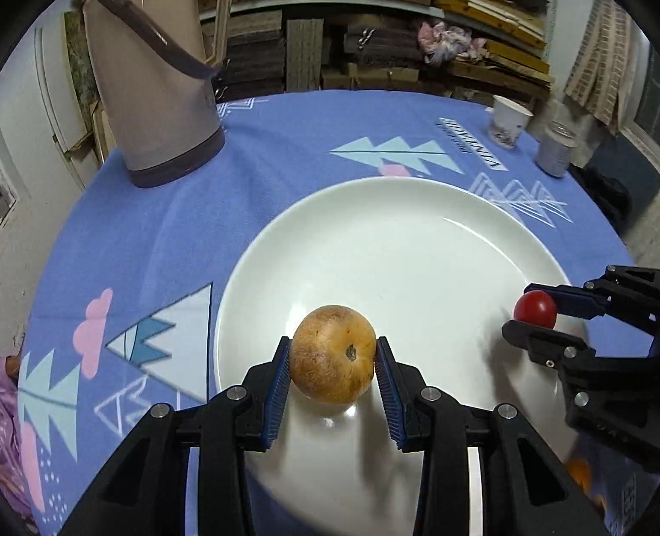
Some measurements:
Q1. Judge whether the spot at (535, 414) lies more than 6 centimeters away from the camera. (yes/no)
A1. Yes.

